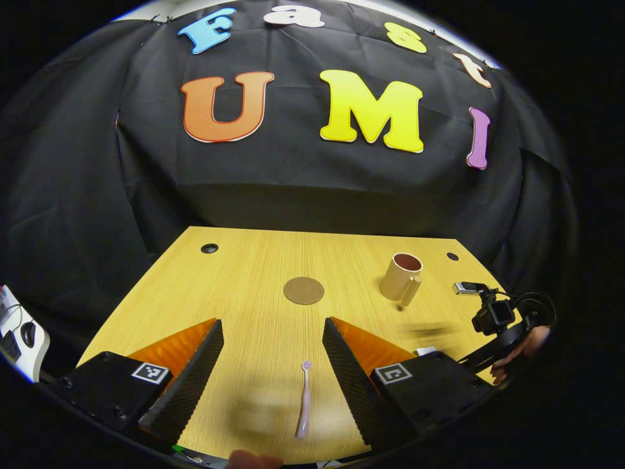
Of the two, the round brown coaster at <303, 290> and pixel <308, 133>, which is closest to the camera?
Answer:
the round brown coaster at <303, 290>
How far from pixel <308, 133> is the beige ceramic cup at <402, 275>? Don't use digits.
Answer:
forty-five centimetres
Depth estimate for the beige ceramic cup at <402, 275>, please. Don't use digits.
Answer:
thirty-six centimetres
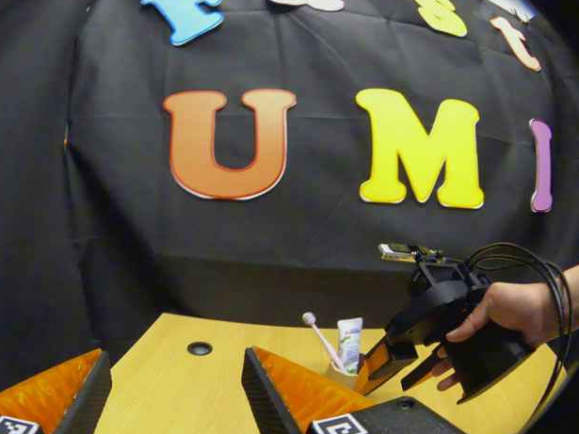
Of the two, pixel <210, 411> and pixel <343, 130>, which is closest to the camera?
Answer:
pixel <210, 411>
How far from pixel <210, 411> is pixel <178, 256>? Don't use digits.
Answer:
forty-two centimetres
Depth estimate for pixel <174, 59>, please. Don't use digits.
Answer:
sixty-five centimetres
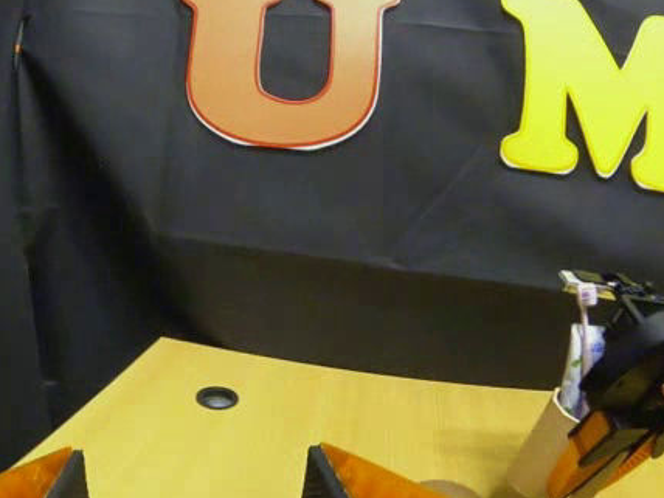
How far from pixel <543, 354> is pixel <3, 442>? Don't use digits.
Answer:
ninety-three centimetres
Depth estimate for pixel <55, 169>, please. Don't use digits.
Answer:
sixty-six centimetres
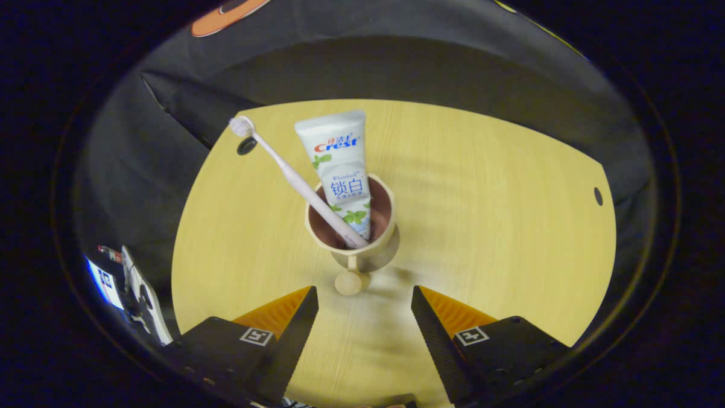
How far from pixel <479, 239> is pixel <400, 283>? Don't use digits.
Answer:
thirteen centimetres
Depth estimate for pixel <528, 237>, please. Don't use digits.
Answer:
twenty-three centimetres
